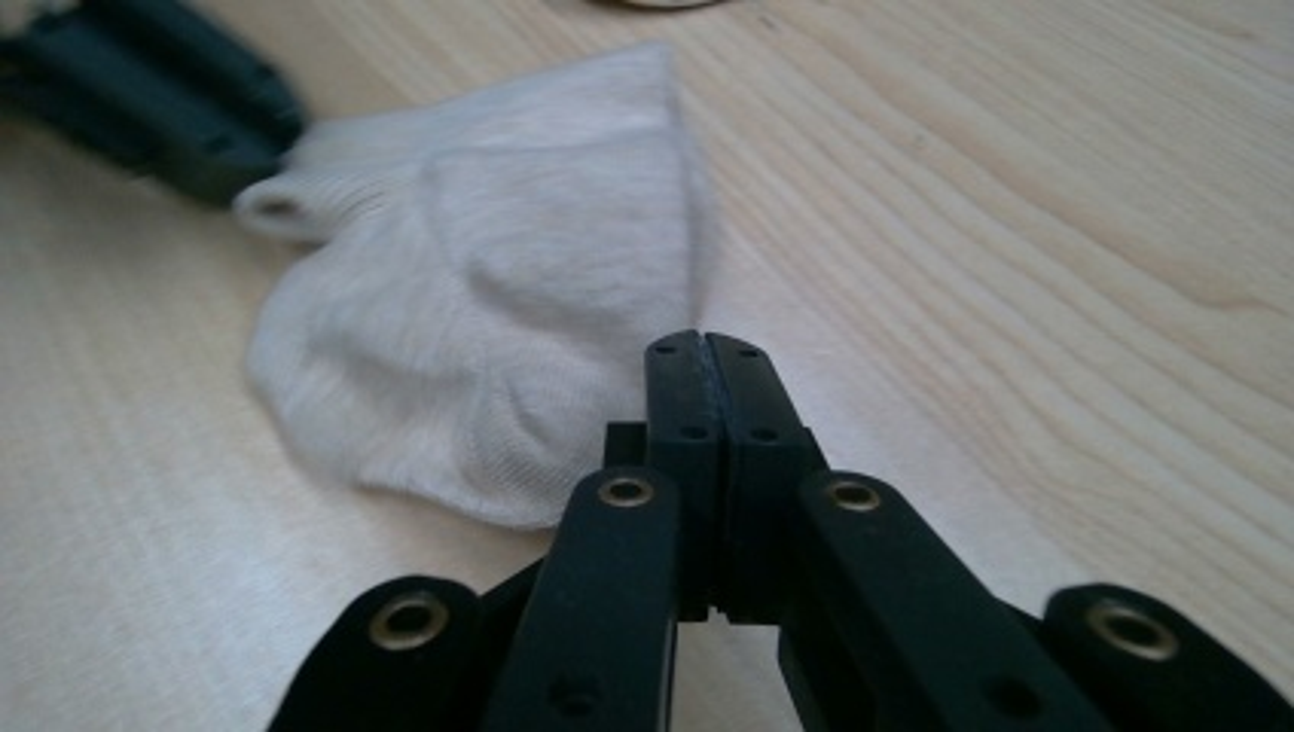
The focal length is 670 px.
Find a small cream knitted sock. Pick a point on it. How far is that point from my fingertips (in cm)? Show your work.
Where the fingertips would meet: pixel (698, 404), depth ≈ 11.2 cm
Small cream knitted sock: pixel (505, 205), depth ≈ 10.7 cm
Ahead = object depth − fingertip depth = 10.7 − 11.2 = -0.5 cm
Right of the fingertips ≈ -3.1 cm
Down from the fingertips ≈ -3.2 cm
Straight-line distance = √(ahead² + right² + down²) = √((-0.5)² + (-3.1)² + (-3.2)²) = 4.5 cm
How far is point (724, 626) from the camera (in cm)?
10.2
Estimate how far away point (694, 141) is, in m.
0.159
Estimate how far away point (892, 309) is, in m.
0.138
